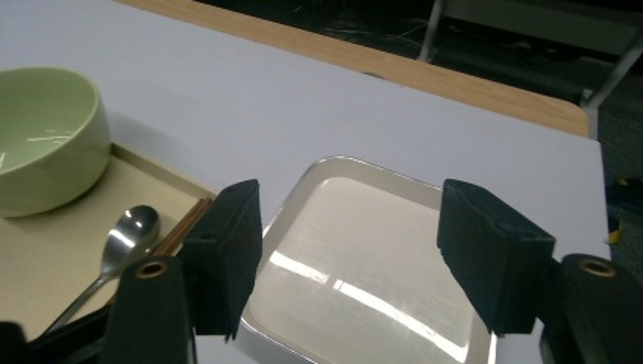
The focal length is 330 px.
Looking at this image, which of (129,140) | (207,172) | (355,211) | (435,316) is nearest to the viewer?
(435,316)

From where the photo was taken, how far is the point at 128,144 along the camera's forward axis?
298 mm

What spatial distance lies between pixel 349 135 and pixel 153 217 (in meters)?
0.181

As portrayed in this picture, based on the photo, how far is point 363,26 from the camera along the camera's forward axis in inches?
71.48

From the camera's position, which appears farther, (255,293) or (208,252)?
(255,293)

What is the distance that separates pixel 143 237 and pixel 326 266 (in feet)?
0.406

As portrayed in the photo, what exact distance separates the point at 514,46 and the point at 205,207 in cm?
198.7

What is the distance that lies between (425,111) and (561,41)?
4.682 feet

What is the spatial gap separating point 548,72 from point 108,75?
188.1cm

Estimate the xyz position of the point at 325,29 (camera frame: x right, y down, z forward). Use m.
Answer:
(0.024, -0.830, 1.793)

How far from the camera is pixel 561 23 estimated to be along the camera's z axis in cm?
130.1

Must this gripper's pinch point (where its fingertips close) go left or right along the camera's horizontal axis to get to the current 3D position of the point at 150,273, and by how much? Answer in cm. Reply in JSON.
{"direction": "left", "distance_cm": 4.2}

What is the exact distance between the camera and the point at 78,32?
0.430m

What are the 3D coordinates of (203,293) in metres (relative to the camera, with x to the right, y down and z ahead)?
(-0.024, 0.023, 0.069)

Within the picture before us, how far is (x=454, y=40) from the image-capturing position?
177.0 centimetres

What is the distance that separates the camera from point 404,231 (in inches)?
9.75

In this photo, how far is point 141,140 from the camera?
303 mm

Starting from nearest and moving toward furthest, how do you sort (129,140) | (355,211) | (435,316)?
(435,316)
(355,211)
(129,140)

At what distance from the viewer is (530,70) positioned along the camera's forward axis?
1.612 metres

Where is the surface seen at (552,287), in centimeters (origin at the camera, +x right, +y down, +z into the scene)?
(4.5, 2.0, 6.3)

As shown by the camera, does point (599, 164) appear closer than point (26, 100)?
No

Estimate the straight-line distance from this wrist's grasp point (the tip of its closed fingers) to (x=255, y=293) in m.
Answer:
0.130

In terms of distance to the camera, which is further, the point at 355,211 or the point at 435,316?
the point at 355,211

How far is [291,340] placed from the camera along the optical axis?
19.6 centimetres

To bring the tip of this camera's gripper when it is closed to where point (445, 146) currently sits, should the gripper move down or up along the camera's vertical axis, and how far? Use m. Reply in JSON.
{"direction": "up", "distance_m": 0.040}

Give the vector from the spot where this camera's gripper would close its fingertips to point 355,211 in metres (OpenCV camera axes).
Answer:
(0.018, 0.017, 0.146)

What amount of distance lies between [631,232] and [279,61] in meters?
1.252
